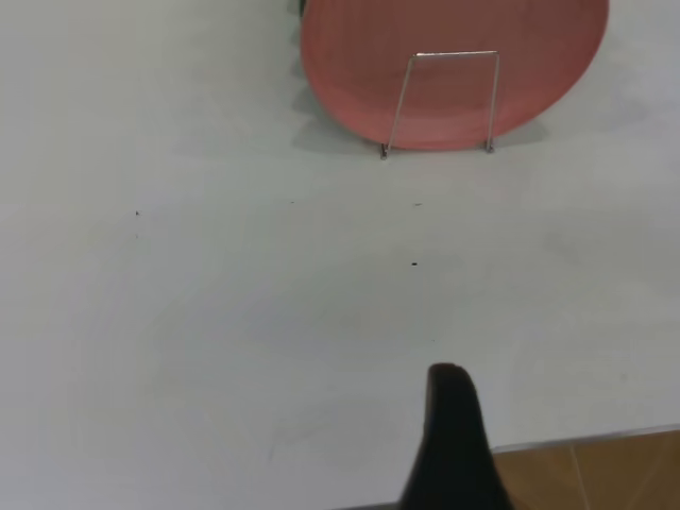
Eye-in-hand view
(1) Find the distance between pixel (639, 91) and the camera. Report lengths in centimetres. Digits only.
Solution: 54.2
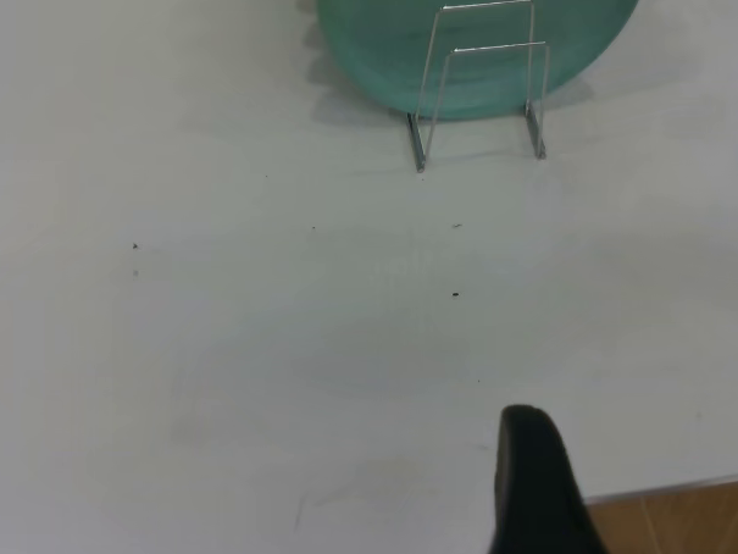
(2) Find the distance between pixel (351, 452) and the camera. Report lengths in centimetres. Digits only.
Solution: 43.1
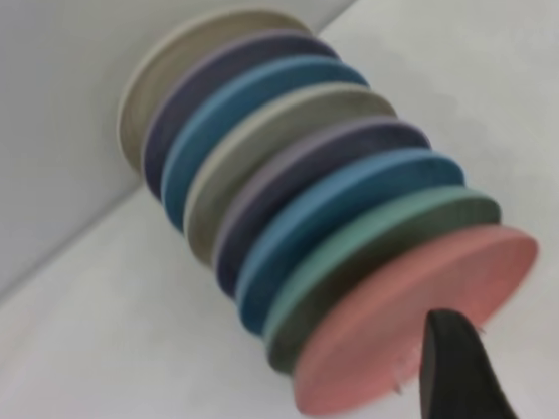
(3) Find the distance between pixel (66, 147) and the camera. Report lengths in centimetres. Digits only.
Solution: 57.4
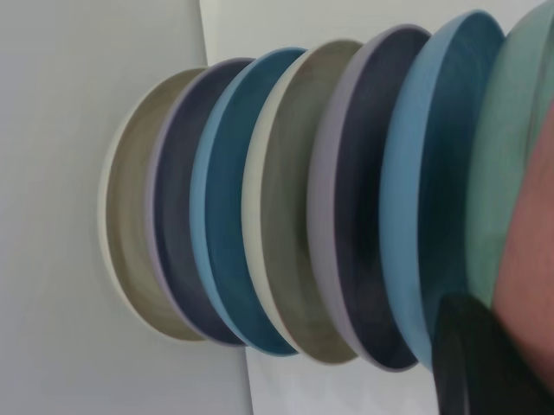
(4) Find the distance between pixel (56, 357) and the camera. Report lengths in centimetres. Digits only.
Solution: 37.8
